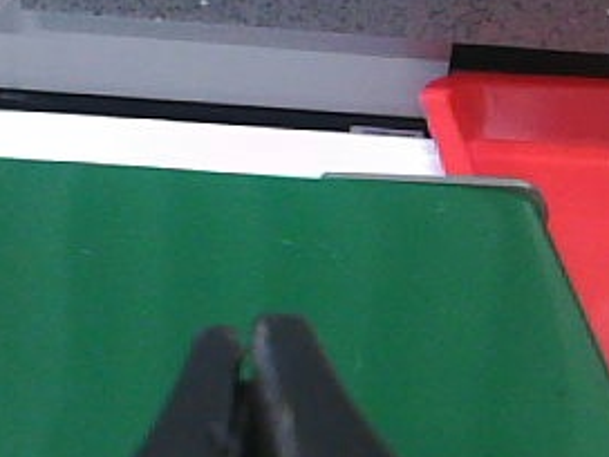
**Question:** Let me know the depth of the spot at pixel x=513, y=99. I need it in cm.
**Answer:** About 56.3 centimetres

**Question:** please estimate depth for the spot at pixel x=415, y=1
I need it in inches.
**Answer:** About 20.6 inches

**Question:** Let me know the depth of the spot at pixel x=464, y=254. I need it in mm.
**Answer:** About 353 millimetres

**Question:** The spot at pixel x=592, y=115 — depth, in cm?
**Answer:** About 56.8 centimetres

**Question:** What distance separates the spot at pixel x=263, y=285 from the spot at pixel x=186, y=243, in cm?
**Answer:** About 3.0 centimetres

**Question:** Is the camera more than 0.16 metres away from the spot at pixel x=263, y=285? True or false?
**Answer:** True

